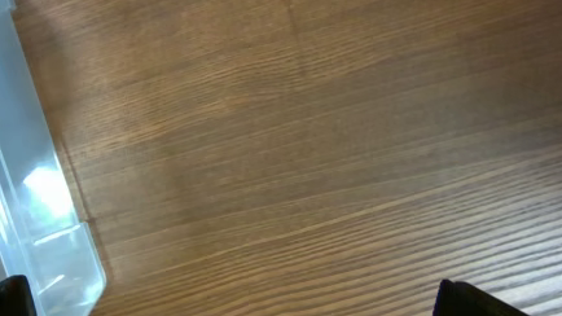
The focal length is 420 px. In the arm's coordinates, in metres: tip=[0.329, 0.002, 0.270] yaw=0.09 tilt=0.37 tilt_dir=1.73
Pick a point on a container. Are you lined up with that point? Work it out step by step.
Container: pixel (5, 231)
Going straight down, the gripper lands at: (255, 165)
Gap right in the image ≈ -0.163 m
Gap up in the image ≈ -0.033 m
Image right, in the arm's axes = (cos(yaw), sin(yaw)) = (cos(0.09), sin(0.09)) = (0.996, 0.090)
Image up, in the arm's axes = (-sin(yaw), cos(yaw)) = (-0.090, 0.996)
Move = gap right × image right + gap up × image up = -0.163 × (0.996, 0.090) + (-0.033) × (-0.090, 0.996) = (-0.159, -0.048) m
Goal = tip + move = (0.329, 0.002) + (-0.159, -0.048) = (0.170, -0.046) m
Distance to move = √((-0.159)² + (-0.048)²) = 0.166 m
Lined up (within 0.02 m)? 0.166 ≥ 0.02, so no
